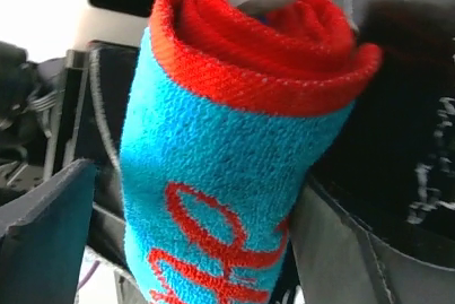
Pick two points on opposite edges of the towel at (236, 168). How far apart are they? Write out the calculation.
Real span ≈ 5.2 cm
Edges: (127, 117), (296, 197)
Apparent span = √((296 - 127)² + (197 - 117)²) = 187 px
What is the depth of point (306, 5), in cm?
11.8
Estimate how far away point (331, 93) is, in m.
0.10
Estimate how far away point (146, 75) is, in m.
0.11
